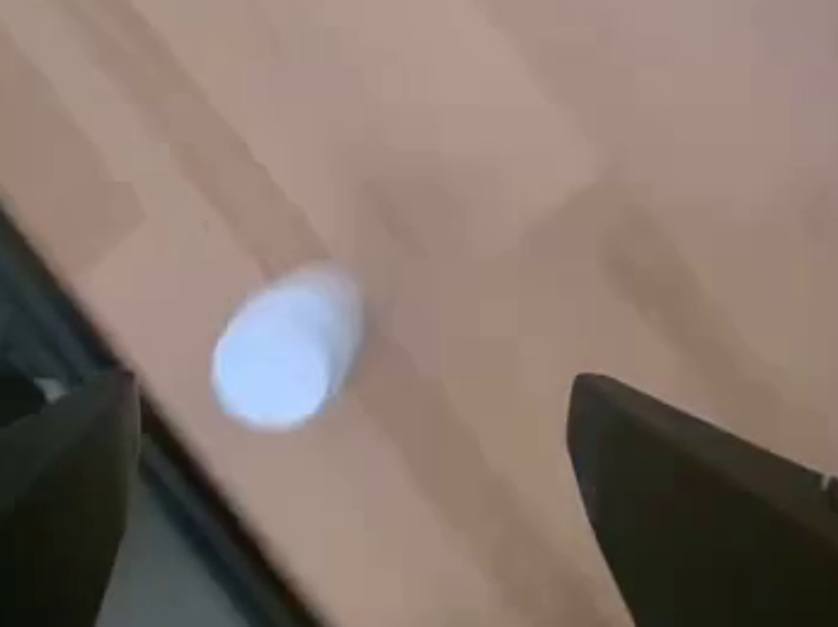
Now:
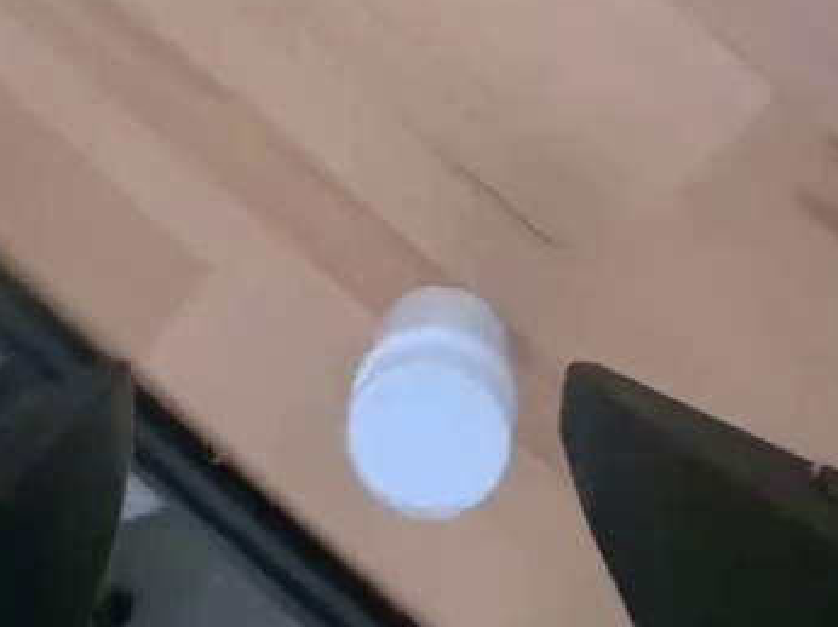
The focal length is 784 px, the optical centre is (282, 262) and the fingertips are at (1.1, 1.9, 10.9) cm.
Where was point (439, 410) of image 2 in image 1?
[283, 346]
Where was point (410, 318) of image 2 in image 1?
[290, 280]
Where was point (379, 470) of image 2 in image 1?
[232, 391]
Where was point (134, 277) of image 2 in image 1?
[83, 208]
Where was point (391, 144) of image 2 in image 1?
[306, 140]
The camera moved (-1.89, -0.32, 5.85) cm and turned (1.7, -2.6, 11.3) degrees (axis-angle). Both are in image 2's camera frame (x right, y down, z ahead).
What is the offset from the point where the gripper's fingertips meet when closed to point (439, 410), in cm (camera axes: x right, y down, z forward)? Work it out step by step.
Same point in image 1: (283, 346)
Lens distortion: small
With the camera's turn undone = (283, 346) rotated by (-1.7, 2.6, -11.3) degrees = (337, 364)
Disparity in x = 337 − 439 = -102 px
Pixels from centre = 337 − 282 = 55 px
Depth = (focal length × move right − pixels from centre × move ahead) / disparity = (784 × (-1.89) − 55 × 5.85) / (-102) = (-1481.76 − 321.75) / (-102) = -1803.51 / (-102) = 17.7 cm
Right of the camera = (x − centre x) × depth / focal length = (439 − 282) × 17.7 / 784 = 3.5 cm
Down from the camera = (y − centre y) × depth / focal length = (410 − 262) × 17.7 / 784 = 3.3 cm
Offset = (right, down, depth) − fingertips = (3.5, 3.3, 17.7) − (1.1, 1.9, 10.9) = (2.4, 1.4, 6.8) cm
Would the fingertips close on that exact spot? no
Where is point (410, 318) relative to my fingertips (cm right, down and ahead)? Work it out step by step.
Same point in image 1: (290, 280)
Lens distortion: small
With the camera's turn undone = (290, 280) rotated by (-1.7, 2.6, -11.3) degrees = (331, 298)
Disparity in x = 331 − 410 = -79 px
Pixels from centre = 331 − 282 = 49 px
Depth = (focal length × move right − pixels from centre × move ahead) / disparity = (784 × (-1.89) − 49 × 5.85) / (-79) = (-1481.76 − 286.65) / (-79) = -1768.41 / (-79) = 22.4 cm
Right of the camera = (x − centre x) × depth / focal length = (410 − 282) × 22.4 / 784 = 3.7 cm
Down from the camera = (y − centre y) × depth / focal length = (318 − 262) × 22.4 / 784 = 1.6 cm
Offset = (right, down, depth) − fingertips = (3.7, 1.6, 22.4) − (1.1, 1.9, 10.9) = (2.6, -0.3, 11.5) cm
Would the fingertips close on that exact spot? no
